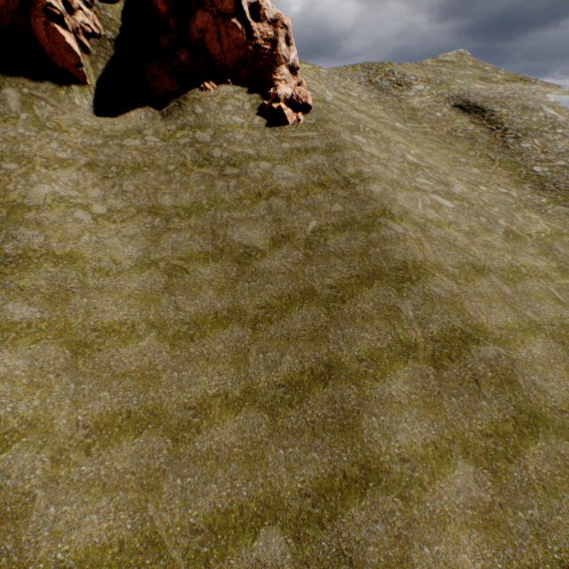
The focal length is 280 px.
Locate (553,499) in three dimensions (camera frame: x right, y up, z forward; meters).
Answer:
(7.58, -6.06, 8.02)

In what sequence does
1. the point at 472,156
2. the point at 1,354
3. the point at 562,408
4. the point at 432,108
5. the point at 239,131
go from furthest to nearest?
1. the point at 432,108
2. the point at 472,156
3. the point at 239,131
4. the point at 562,408
5. the point at 1,354

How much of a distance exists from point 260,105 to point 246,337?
17.0 metres

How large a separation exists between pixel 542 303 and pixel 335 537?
43.4 ft

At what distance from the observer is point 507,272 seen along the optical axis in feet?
45.9

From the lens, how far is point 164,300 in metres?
11.4

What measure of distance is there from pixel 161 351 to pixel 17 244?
725 centimetres

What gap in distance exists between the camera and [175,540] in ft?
24.2

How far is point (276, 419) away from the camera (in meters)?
9.17

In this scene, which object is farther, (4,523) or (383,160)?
(383,160)

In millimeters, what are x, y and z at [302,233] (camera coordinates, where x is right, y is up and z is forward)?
(866, 2429, 13516)

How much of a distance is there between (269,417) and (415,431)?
4596 mm

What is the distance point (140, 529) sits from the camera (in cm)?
739

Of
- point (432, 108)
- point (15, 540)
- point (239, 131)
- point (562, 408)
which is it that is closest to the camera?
point (15, 540)

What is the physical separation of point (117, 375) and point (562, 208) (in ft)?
93.1

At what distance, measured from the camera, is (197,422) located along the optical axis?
29.6ft

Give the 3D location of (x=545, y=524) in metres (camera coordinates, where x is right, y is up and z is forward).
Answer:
(7.05, -6.48, 7.69)

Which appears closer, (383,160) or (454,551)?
(454,551)

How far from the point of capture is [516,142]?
2561cm

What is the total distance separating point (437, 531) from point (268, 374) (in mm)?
6171

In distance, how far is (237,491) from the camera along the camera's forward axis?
806 centimetres

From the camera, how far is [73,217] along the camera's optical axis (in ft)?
40.9

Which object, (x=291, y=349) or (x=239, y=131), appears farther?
(x=239, y=131)
